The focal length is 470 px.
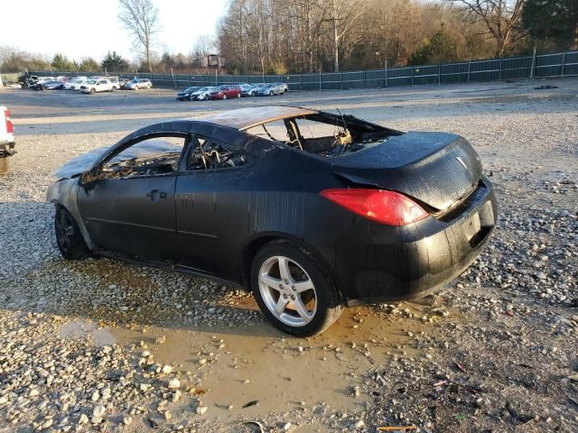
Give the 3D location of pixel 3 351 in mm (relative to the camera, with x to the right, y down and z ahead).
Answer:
(-2169, 1025, 3559)

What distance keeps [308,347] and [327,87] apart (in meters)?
51.0

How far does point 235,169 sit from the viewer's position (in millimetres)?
3529

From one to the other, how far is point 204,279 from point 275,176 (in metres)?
1.32

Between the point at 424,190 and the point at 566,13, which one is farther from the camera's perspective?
the point at 566,13

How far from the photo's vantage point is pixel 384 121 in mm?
17188

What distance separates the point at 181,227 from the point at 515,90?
30.4 m

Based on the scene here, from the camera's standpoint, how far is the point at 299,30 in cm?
7312

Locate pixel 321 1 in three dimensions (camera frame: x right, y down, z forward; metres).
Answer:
(4.66, -31.29, 68.12)

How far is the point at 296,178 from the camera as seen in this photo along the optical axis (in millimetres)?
3154

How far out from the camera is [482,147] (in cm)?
1024

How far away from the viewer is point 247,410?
2770 millimetres

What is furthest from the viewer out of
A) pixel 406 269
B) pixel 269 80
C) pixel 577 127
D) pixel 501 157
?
pixel 269 80

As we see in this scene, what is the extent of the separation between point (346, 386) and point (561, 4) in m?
49.8

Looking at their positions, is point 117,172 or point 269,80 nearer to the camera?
point 117,172

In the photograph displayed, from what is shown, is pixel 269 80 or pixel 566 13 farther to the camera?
pixel 269 80

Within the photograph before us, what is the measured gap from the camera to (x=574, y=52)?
35594 millimetres

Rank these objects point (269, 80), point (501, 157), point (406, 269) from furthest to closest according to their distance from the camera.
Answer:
point (269, 80), point (501, 157), point (406, 269)

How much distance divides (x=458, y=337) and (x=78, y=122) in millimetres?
26512

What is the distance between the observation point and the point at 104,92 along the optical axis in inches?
2426

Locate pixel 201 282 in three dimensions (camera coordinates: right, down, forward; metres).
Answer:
(-0.83, 0.63, 4.45)

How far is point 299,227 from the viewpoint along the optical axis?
3.07 metres

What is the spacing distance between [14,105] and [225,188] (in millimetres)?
47695
